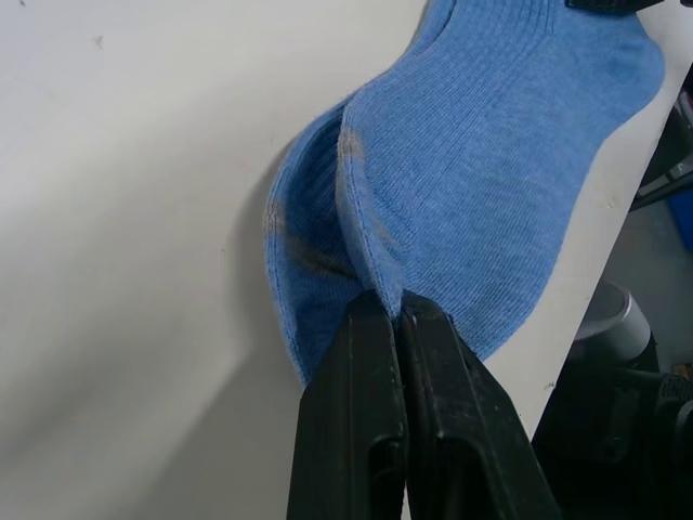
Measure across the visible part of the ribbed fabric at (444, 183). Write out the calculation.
Real span ≈ 8.6 cm
Endpoints: (325, 116), (559, 249)
Span in pixels = √((559 − 325)² + (249 − 116)²) = 269 px
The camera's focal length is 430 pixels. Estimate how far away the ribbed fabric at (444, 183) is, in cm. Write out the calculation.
Depth = focal length × real span / span in pixels = 430 × 8.6 / 269 = 13.7 cm
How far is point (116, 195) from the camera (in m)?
0.100
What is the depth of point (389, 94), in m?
0.127
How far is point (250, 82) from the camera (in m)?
0.125
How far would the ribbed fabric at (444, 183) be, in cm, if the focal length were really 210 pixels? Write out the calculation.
Depth = focal length × real span / span in pixels = 210 × 8.6 / 269 = 6.7 cm
